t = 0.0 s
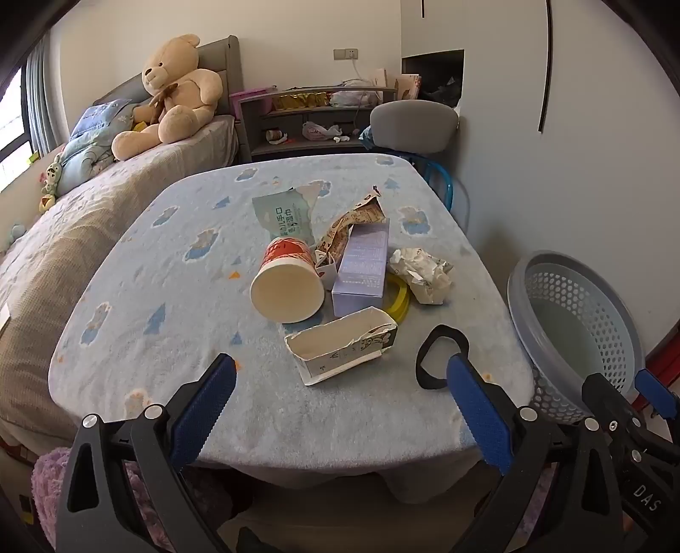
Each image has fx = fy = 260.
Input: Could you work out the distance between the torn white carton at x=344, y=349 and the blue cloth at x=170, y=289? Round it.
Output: 11 inches
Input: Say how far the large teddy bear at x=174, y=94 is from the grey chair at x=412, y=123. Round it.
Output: 55 inches
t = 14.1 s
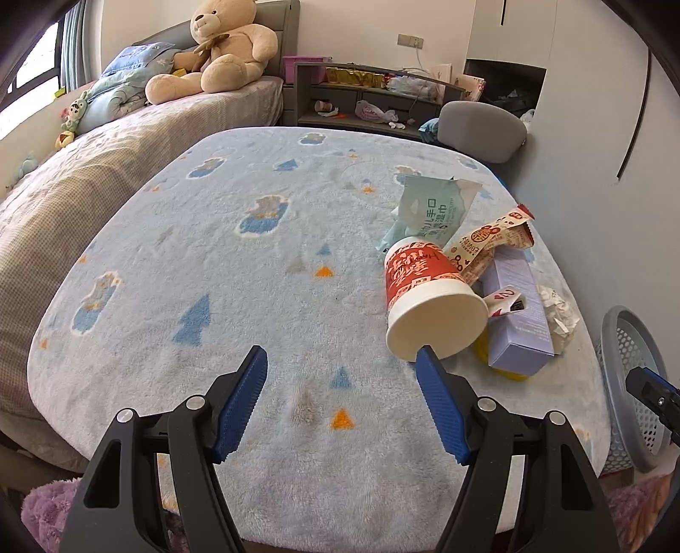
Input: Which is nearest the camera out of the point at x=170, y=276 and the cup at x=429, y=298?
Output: the cup at x=429, y=298
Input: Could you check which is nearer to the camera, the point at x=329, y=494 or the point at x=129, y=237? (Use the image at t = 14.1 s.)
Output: the point at x=329, y=494
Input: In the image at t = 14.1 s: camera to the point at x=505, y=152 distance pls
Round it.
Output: 30 inches
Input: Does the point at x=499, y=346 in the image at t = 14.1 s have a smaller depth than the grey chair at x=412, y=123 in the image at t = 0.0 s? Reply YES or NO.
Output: YES
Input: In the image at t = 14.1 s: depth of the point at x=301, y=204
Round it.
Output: 12 inches
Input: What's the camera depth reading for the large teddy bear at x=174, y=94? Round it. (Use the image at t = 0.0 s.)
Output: 39 inches
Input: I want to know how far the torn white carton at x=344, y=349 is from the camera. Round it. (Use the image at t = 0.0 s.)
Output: 8 inches
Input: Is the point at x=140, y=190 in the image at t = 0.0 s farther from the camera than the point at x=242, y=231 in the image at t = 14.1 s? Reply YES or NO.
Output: YES
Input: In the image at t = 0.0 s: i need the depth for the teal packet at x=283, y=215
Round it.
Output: 11 inches
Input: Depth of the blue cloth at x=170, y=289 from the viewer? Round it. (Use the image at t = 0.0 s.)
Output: 12 inches
